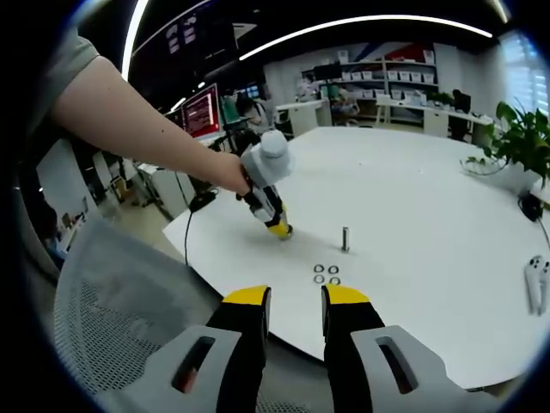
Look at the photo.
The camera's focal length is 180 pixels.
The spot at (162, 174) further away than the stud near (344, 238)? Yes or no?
yes

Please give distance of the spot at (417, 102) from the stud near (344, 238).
Around 326.9 cm.

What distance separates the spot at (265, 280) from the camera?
Approximately 31.7 cm.

